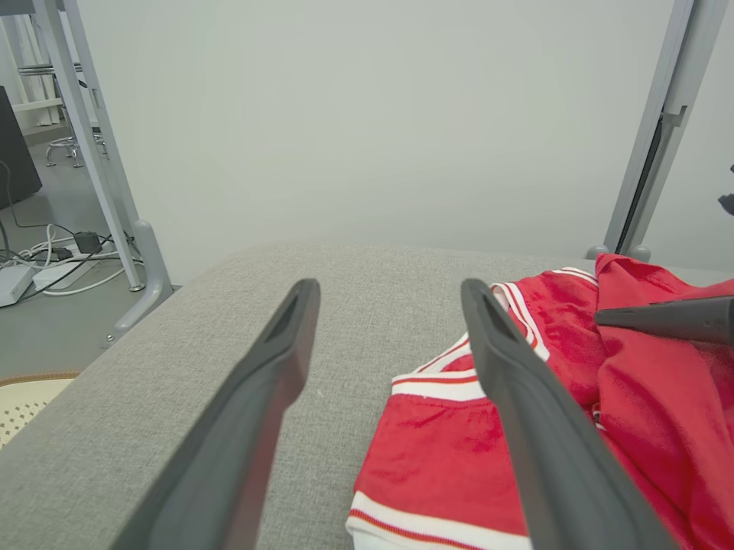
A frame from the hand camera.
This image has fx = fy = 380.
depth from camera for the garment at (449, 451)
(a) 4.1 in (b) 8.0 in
(b) 8.0 in
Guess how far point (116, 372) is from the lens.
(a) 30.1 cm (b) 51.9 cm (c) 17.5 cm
(a) 30.1 cm
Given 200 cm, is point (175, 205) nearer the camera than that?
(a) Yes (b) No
(a) Yes
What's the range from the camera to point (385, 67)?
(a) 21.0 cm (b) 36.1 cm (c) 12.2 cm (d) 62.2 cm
(d) 62.2 cm
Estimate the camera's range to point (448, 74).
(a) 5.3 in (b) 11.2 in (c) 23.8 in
(c) 23.8 in
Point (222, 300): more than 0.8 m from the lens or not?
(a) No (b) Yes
(a) No
